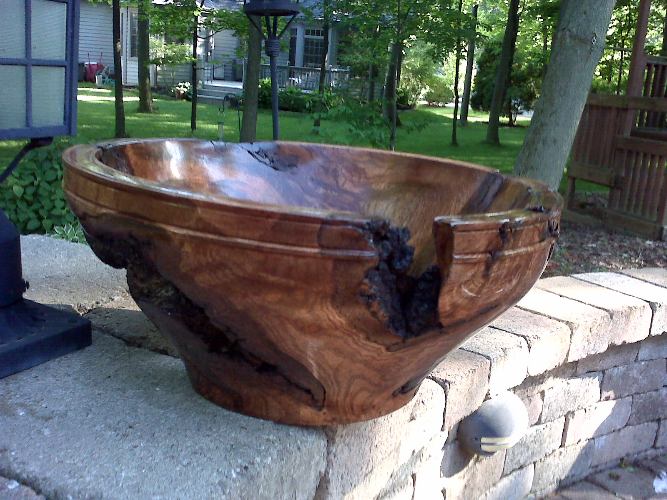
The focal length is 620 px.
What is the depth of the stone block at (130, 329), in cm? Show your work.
Endpoints: (124, 294), (177, 357)
True size ≈ 22.9 cm
Size in the image = √((177 - 124)² + (357 - 294)²) = 82 px
Distance = focal length · true size / size in the image = 620 · 22.9 / 82 = 173.1 cm
